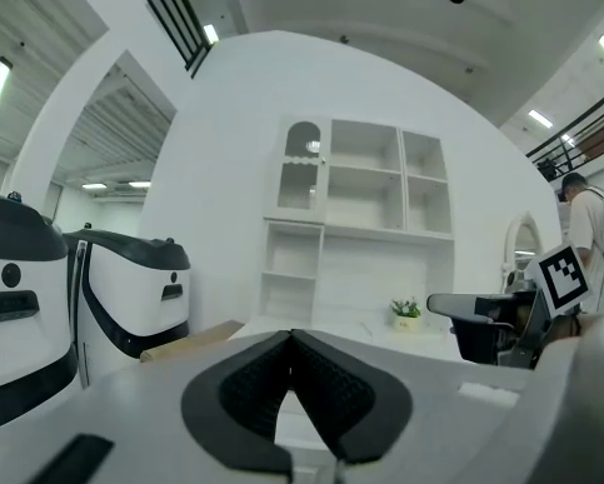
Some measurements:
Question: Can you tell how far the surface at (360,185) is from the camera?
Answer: Approximately 1115 millimeters

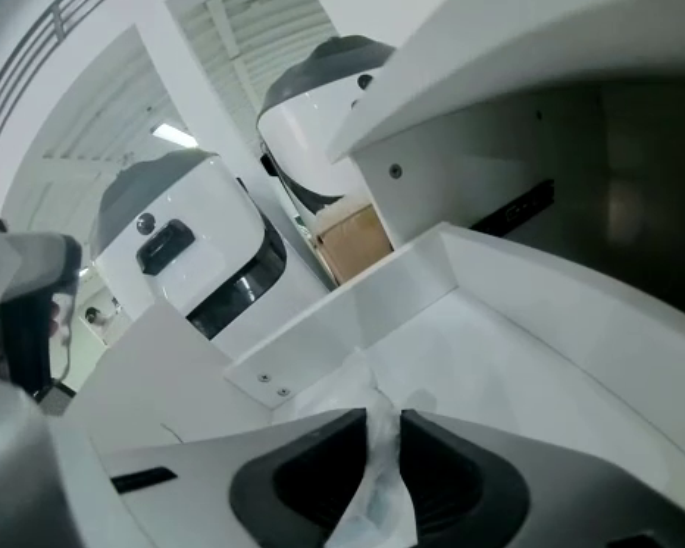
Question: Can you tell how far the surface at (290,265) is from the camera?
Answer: Approximately 718 millimeters

